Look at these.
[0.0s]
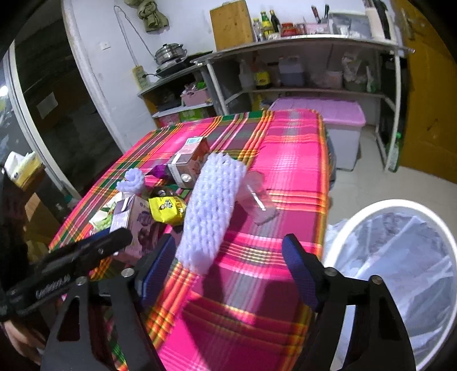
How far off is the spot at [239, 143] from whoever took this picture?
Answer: 32.3 centimetres
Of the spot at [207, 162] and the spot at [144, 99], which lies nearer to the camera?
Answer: The spot at [207, 162]
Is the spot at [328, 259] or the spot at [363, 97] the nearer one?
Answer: The spot at [328, 259]
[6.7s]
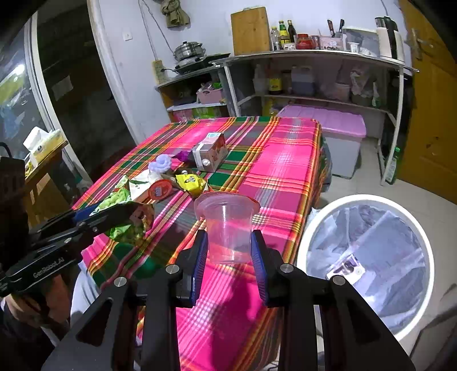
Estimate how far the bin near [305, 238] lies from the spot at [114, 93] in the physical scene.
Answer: 167.7 centimetres
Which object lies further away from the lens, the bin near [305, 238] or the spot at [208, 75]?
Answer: The spot at [208, 75]
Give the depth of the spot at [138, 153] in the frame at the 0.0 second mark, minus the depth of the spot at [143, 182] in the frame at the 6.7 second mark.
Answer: 16.0 centimetres
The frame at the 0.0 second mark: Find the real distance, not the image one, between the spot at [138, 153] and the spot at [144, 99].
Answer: 109.6 centimetres
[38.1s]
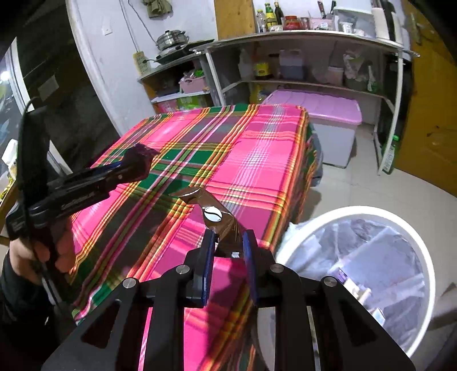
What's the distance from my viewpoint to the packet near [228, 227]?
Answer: 12.2 centimetres
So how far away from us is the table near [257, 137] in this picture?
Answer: 29.7 centimetres
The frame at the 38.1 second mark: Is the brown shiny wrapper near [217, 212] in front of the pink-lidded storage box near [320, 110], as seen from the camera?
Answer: Yes
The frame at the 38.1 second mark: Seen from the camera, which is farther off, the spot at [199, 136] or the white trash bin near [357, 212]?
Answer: The spot at [199, 136]
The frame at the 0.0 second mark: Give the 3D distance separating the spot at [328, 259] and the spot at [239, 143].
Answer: 25.0 centimetres
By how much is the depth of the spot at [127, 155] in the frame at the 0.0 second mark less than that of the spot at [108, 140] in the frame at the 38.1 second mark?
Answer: 188.8 centimetres
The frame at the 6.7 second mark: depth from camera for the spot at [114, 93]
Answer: 111.0 centimetres
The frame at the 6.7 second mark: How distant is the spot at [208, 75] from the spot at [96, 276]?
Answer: 137.4 centimetres
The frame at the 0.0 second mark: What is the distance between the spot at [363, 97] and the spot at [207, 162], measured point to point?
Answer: 131.2 centimetres
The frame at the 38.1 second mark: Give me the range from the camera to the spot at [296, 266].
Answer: 19.5 centimetres
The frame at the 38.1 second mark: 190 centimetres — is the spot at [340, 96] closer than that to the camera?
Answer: Yes
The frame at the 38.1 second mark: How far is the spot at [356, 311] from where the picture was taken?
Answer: 4.3 centimetres
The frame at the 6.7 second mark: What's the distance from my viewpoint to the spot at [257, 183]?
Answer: 27.9 centimetres
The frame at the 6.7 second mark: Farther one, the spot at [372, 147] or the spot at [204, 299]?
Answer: The spot at [372, 147]
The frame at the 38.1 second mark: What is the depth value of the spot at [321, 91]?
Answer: 86.1 centimetres
